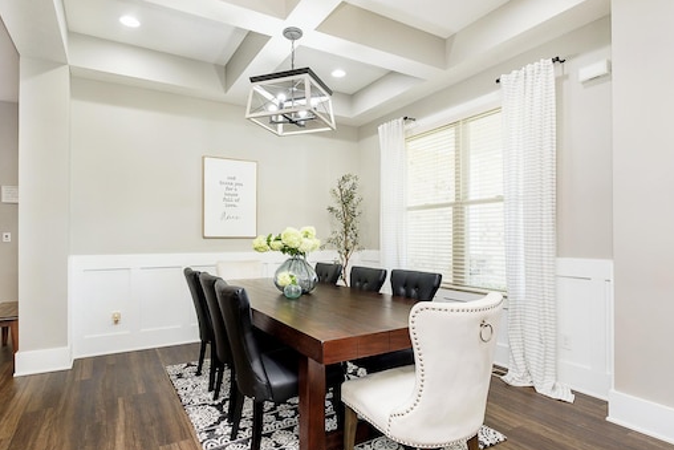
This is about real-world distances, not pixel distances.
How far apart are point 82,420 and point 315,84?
8.61 feet

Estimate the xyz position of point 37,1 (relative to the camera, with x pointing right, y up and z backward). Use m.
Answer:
(-1.97, 1.47, -2.55)

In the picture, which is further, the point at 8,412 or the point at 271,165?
the point at 271,165

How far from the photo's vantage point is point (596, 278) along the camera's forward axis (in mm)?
2954

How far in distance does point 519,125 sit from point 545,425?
2.25 metres

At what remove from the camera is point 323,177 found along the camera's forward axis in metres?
5.35

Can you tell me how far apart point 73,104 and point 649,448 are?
5.21m

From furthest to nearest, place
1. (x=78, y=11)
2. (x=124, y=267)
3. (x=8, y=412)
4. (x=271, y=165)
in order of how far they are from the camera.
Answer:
(x=271, y=165) → (x=124, y=267) → (x=78, y=11) → (x=8, y=412)

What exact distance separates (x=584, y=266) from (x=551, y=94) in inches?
53.1

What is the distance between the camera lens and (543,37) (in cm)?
320

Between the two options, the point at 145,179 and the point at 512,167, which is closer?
the point at 512,167

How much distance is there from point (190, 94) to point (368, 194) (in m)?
2.54

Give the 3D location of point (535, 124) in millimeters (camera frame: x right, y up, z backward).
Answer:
(1598, 816, -3224)

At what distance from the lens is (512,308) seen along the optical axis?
3348 mm

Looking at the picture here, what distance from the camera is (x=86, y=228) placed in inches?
153

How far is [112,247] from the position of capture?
13.1 ft

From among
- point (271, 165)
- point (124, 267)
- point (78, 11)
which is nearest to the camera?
point (78, 11)

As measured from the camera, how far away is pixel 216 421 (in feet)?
8.19

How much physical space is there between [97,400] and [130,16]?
3.07m

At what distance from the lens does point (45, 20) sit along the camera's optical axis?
9.18 ft

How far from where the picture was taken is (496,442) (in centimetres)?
228

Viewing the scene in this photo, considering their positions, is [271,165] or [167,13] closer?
[167,13]

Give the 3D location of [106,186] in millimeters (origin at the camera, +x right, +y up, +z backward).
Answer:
(-2336, 392, -3971)
